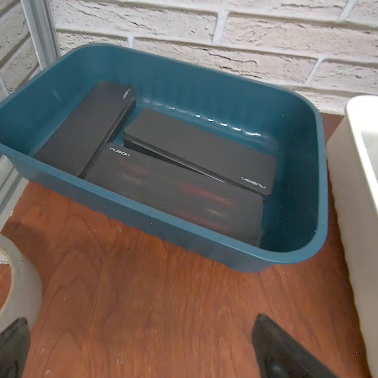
Judging from the image, how far is the surface at (158,34) from the surface at (154,210)? Answer in cm.
Answer: The 3D distance between the surface at (158,34) and the surface at (154,210) comes to 34.5 cm.
Depth reading at the white storage box at (349,214)? Answer in cm.
Answer: From the viewpoint of this photo, the white storage box at (349,214) is 28.9 cm away.
Which has the larger distance to the camera, the surface at (173,1) or the surface at (154,210)?
Answer: Between the surface at (154,210) and the surface at (173,1), the one that lies farther from the camera is the surface at (173,1).
Which one is more distant from the lens: the surface at (260,92) or the surface at (196,288)?
Answer: Between the surface at (196,288) and the surface at (260,92), the one that lies farther from the camera is the surface at (260,92).
Quick sanity check: the surface at (377,257) more than 37 cm out from the camera?
Answer: No.
Give me the range from the camera to the surface at (158,34). Answer in cm.
Answer: From the lens, the surface at (158,34) is about 40.0 cm away.
